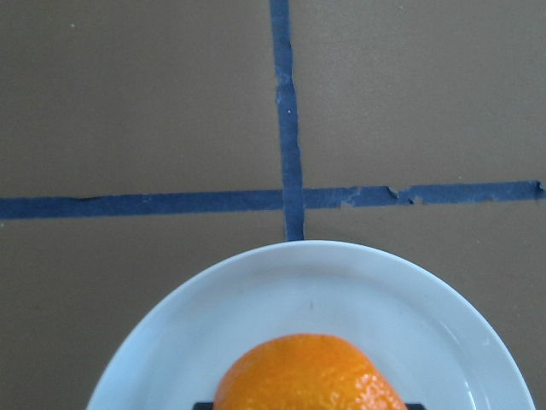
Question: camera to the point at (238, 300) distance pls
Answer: 17.1 cm

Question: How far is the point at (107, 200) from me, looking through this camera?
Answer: 18.1 cm

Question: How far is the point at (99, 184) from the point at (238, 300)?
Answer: 8.3 cm

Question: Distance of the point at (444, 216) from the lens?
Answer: 19.3 cm

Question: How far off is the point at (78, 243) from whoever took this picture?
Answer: 17.7 cm

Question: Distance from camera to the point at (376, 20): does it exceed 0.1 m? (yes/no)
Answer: Yes

